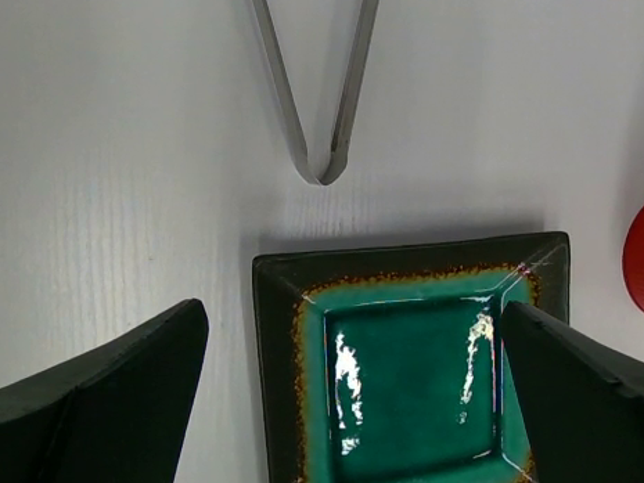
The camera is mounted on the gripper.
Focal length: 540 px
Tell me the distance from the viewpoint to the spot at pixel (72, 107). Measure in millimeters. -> 299 millimeters.
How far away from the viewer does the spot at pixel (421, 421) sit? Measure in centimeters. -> 35.4 centimeters.
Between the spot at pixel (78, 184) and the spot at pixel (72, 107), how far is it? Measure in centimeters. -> 4.1 centimeters.
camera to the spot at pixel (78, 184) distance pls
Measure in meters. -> 0.305 meters.
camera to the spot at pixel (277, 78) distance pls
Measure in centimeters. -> 31.6 centimeters.
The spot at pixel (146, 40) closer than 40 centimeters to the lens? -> Yes.
